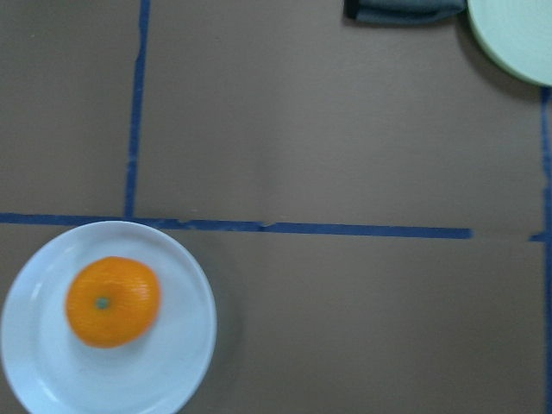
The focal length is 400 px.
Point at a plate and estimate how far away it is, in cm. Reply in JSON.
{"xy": [60, 375], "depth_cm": 35.8}
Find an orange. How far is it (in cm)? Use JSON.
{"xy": [114, 295], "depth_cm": 32.0}
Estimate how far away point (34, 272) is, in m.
0.359
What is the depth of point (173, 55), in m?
0.397
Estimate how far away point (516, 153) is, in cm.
38.4
